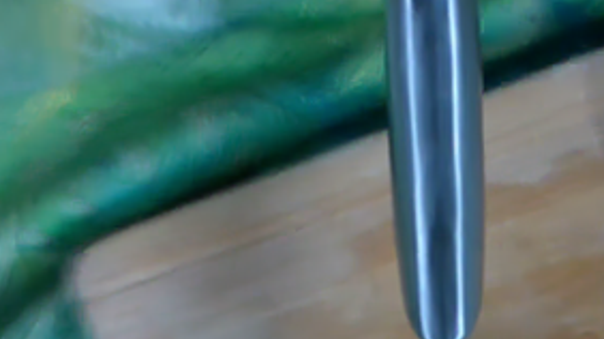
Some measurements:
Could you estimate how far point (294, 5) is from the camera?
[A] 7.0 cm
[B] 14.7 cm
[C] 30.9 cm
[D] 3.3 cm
[C]
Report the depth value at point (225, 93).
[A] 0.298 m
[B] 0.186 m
[A]
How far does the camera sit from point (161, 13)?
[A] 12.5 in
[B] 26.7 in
[A]
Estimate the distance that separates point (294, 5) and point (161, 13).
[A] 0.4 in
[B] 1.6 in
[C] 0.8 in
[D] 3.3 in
[B]
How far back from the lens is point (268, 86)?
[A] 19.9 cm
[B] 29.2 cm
[B]
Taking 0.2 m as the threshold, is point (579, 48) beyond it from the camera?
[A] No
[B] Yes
[B]
